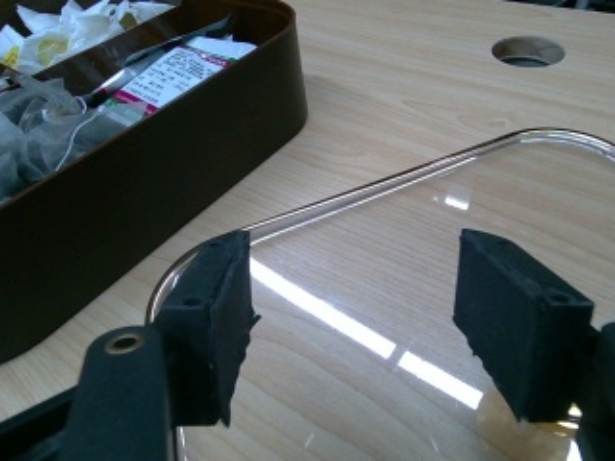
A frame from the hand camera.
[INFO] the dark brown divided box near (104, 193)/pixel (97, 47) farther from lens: pixel (97, 47)
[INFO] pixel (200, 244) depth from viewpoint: 21.2 cm
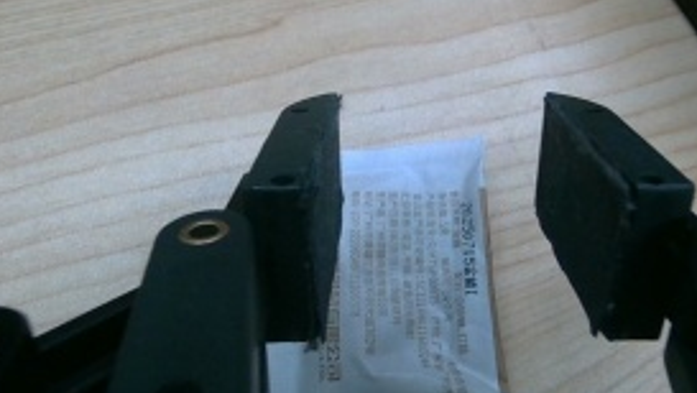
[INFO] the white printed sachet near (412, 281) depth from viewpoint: 11.9 cm
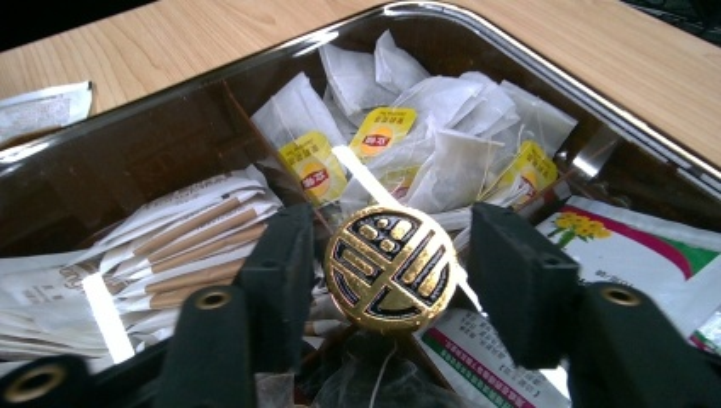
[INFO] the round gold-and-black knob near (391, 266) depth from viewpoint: 8.7 cm
